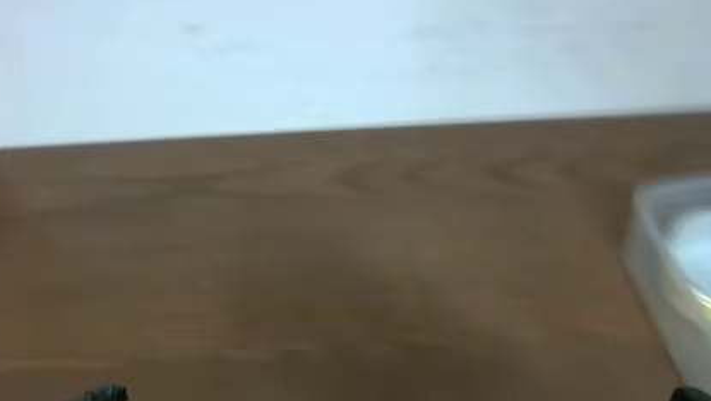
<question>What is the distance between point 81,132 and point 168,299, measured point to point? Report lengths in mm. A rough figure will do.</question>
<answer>approx. 337 millimeters</answer>
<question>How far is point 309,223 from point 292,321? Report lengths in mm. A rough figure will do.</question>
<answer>approx. 136 millimeters</answer>
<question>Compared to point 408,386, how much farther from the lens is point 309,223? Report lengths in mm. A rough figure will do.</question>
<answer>approx. 153 millimeters</answer>
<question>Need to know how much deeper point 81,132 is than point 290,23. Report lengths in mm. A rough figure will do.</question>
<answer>approx. 119 millimeters</answer>
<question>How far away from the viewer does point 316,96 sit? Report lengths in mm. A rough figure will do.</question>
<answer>approx. 772 millimeters</answer>
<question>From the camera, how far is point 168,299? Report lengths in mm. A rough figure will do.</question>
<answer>approx. 621 millimeters</answer>
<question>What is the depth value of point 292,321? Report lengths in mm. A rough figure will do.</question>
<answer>approx. 589 millimeters</answer>
